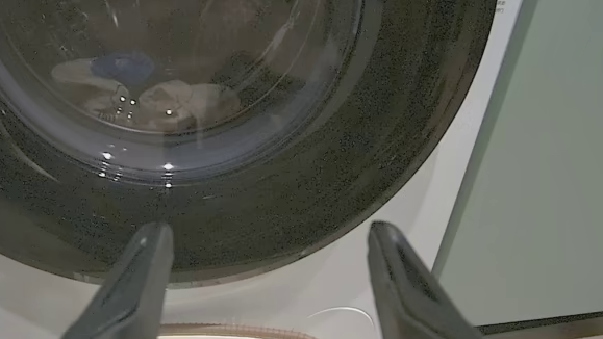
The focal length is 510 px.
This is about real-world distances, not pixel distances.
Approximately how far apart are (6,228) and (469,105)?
1.394 feet

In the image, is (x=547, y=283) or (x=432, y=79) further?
(x=547, y=283)

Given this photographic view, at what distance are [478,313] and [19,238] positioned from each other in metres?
0.554

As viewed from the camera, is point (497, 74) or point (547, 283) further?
point (547, 283)

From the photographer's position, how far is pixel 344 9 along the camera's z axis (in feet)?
1.333

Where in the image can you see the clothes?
[148,97]

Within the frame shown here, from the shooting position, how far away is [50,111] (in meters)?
0.419

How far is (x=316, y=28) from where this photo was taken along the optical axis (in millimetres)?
423

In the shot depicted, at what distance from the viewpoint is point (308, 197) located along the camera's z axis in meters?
0.457

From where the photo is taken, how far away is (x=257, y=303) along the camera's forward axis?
1.871 feet

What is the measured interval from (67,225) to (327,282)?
288 mm

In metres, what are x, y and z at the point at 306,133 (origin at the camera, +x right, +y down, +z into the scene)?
(0.003, -0.030, 0.438)

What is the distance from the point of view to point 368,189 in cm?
45.6

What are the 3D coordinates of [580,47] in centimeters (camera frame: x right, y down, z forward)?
(25.9, -11.4, 48.2)

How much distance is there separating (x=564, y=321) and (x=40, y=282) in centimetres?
79.2

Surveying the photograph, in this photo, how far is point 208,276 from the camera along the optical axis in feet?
1.544

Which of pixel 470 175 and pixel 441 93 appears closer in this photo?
pixel 441 93

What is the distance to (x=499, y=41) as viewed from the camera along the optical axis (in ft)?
1.502
